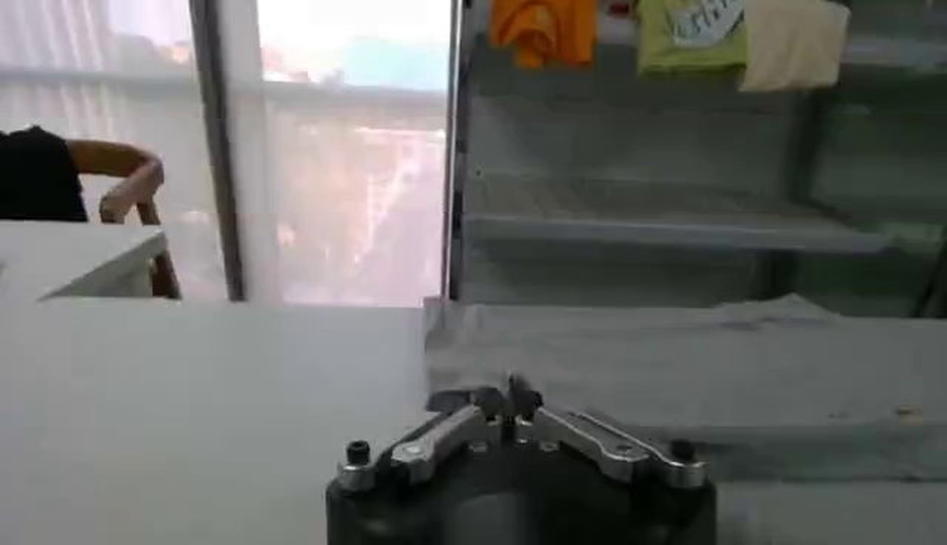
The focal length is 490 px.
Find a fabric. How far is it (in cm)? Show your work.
Location: (543, 27)
Edge pixels: (490, 34), (595, 34)
Apparent size = 595 − 490 = 105 px
Physical size ≈ 18.2 cm
Depth = focal length × physical size ÷ apparent size = 490 × 18.2 ÷ 105 = 84.9 cm
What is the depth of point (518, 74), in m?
1.22
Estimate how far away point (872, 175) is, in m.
1.10
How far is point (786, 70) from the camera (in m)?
0.89
